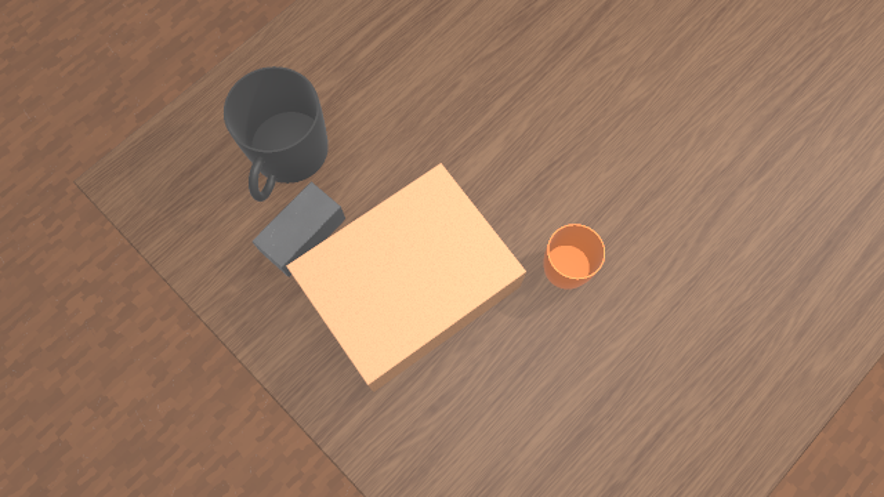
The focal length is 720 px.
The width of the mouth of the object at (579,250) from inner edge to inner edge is 6 centimeters.
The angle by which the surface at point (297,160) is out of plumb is 3°.
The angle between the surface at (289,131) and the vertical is 90°.
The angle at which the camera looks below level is 73°.
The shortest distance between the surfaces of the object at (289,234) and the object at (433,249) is 1 centimeter.
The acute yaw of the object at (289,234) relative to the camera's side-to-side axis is 49°.
